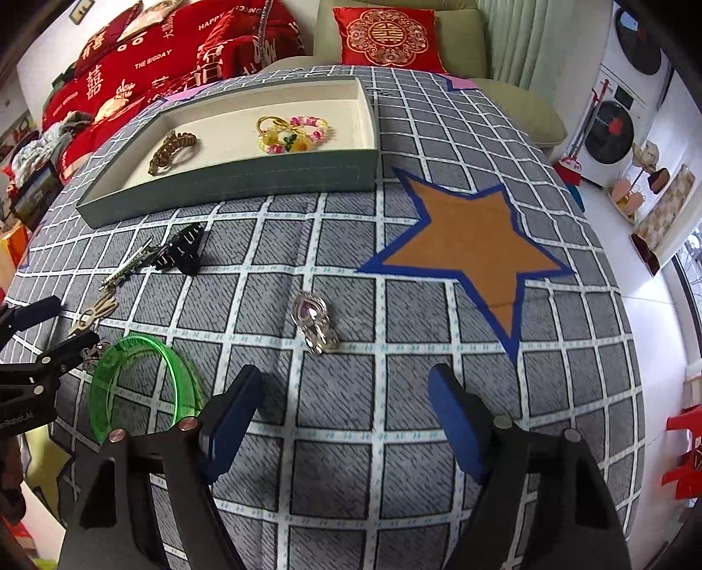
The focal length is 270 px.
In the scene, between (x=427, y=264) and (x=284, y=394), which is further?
(x=427, y=264)

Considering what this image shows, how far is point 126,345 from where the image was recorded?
0.116 metres

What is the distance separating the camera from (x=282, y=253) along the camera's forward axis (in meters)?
0.154

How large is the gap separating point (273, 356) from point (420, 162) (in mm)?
191

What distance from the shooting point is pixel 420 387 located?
0.118m

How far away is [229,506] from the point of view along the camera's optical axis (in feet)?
0.292

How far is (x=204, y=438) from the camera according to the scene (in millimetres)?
64

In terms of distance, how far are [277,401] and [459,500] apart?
0.322 ft

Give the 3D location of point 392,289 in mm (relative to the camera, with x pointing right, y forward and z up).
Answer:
(26, 143, 6)

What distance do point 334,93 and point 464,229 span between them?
25.3cm

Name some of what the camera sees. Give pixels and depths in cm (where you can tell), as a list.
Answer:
- cream hair clip (92, 313)
- red cushion (388, 37)
- beaded bracelet (291, 131)
- grey-green tray (228, 188): 16.9 cm
- silver heart pendant (314, 322): 13.1 cm
- green bangle (140, 386)

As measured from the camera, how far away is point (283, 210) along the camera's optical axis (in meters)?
0.171

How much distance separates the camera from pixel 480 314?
135mm

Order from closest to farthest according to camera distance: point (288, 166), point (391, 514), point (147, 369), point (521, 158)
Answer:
point (391, 514) → point (147, 369) → point (288, 166) → point (521, 158)

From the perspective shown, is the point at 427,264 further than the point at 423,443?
Yes

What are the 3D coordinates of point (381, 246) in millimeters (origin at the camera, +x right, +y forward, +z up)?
(23, 156, 31)

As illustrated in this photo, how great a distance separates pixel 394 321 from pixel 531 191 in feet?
0.653

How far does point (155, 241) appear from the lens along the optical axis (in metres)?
0.165
